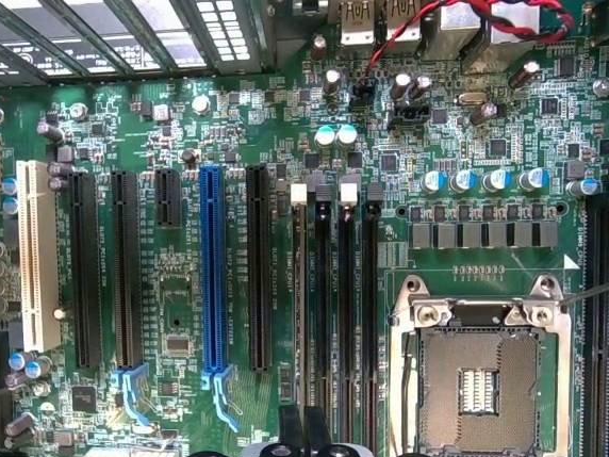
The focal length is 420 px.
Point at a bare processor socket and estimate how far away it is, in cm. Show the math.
Position in the image: (477, 388)
Edge pixels: (388, 385), (571, 386)
Apparent size = √((571 - 388)² + (386 - 385)²) = 183 px
True size ≈ 7.9 cm
Depth = focal length · true size / apparent size = 420 · 7.9 / 183 = 18.1 cm
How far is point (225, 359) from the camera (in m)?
0.191
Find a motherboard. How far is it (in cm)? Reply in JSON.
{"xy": [182, 309], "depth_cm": 19.7}
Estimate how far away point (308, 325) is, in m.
0.189
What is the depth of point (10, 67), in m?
0.178
